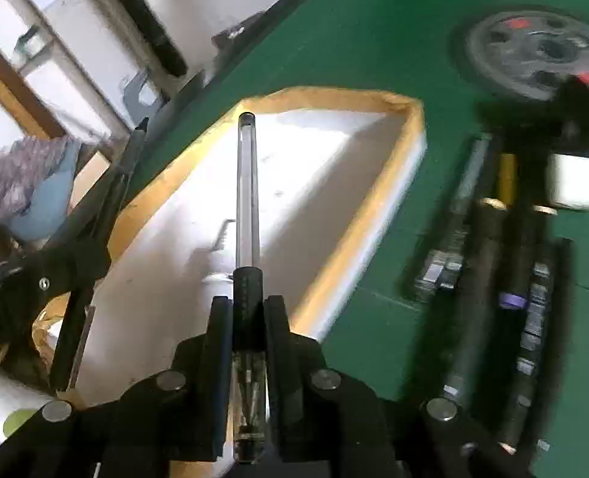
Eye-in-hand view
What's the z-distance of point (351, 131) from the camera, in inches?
In this image, the depth of point (351, 131) is roughly 11.8 inches.
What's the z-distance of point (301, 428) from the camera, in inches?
In this image, the depth of point (301, 428) is roughly 2.9 inches.
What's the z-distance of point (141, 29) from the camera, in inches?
In this image, the depth of point (141, 29) is roughly 60.4 inches.
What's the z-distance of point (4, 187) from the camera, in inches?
In this image, the depth of point (4, 187) is roughly 46.6 inches.
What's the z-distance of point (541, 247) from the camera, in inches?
In this image, the depth of point (541, 247) is roughly 7.3 inches.
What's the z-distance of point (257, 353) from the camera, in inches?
In this image, the depth of point (257, 353) is roughly 4.3 inches.
